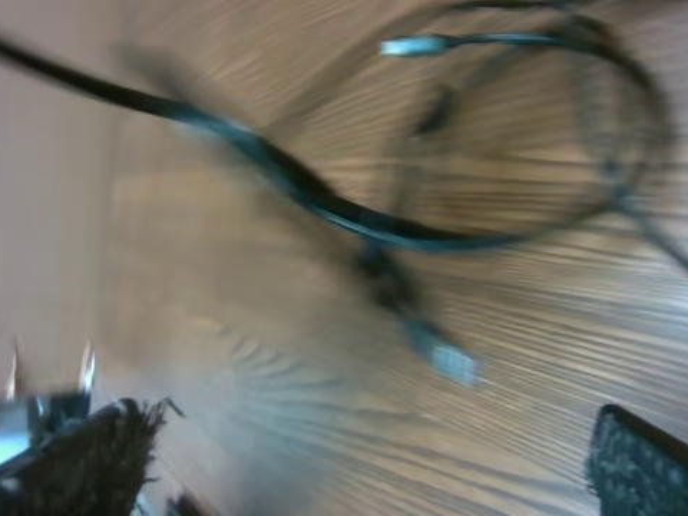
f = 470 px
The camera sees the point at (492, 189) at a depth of 25.8 cm.
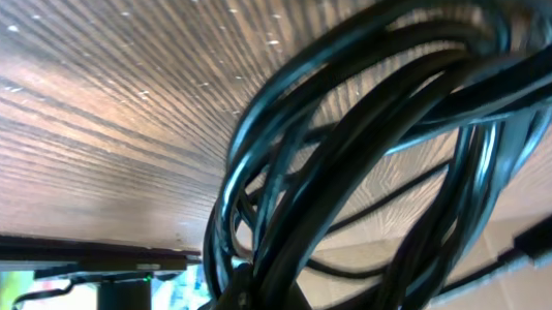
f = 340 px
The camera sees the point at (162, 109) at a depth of 11.5 cm.
